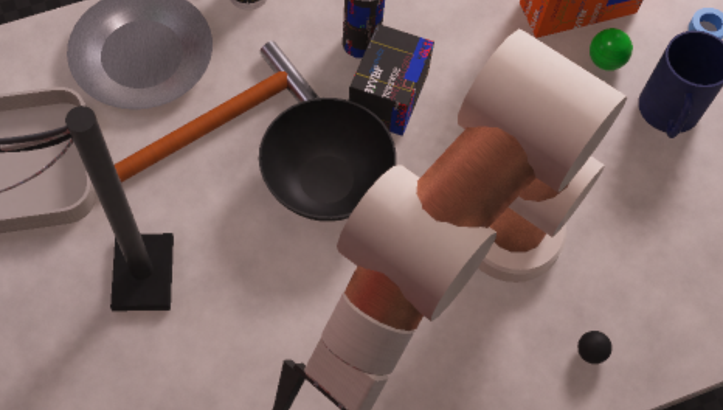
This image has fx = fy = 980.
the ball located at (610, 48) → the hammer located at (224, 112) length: 0.52m
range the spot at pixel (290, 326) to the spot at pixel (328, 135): 0.26m
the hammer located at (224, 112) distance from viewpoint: 1.29m
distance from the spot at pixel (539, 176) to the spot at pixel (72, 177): 0.68m
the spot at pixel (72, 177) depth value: 1.26m
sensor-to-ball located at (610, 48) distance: 1.33m
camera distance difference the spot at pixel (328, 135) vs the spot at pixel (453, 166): 0.46m
